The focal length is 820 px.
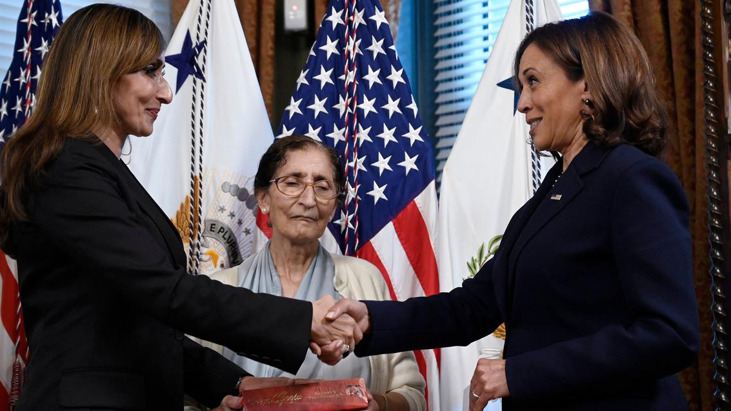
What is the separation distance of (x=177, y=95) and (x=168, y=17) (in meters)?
0.91

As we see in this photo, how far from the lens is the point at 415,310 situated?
2126 mm

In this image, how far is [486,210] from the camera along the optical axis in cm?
304

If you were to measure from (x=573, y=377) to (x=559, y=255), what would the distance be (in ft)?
0.80

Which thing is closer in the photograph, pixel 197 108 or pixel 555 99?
pixel 555 99

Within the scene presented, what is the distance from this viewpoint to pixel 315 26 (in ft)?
13.1

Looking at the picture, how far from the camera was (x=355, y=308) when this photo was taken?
6.85ft

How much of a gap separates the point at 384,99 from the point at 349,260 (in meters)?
0.82

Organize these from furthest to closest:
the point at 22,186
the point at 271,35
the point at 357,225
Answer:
the point at 271,35
the point at 357,225
the point at 22,186

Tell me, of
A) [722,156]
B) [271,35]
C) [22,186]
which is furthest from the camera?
[271,35]

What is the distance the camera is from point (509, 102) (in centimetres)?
312

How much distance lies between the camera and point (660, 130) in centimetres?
176

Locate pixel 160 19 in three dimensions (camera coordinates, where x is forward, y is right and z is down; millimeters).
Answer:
(4118, -1024, -930)

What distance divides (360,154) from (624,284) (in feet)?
6.19

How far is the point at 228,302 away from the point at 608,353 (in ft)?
2.55

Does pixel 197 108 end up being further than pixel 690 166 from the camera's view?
Yes

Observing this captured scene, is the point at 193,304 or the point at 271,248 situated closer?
the point at 193,304

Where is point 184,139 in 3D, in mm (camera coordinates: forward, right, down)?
(3427, -755, -277)

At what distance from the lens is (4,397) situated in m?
3.09

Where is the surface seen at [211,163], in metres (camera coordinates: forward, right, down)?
(3.37, -0.63, -0.17)

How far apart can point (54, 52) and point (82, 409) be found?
31.7 inches

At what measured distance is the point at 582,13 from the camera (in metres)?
3.58

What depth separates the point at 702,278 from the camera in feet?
8.58
